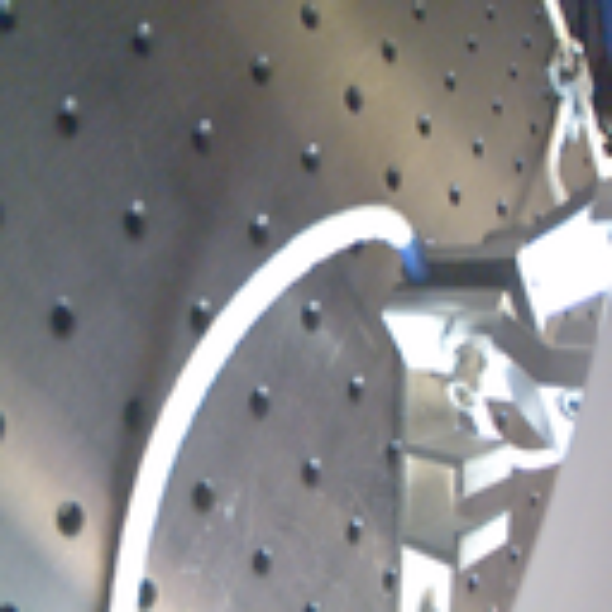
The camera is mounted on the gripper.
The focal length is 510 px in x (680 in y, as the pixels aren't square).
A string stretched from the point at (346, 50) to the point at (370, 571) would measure 133 millimeters.
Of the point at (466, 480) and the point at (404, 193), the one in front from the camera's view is the point at (466, 480).
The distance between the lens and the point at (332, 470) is 155 millimeters.
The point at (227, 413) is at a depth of 135 millimeters.
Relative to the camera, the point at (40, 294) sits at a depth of 107 millimeters.
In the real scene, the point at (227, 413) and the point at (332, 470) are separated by 40 millimeters, point to point.
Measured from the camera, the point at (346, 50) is 164 millimeters away.
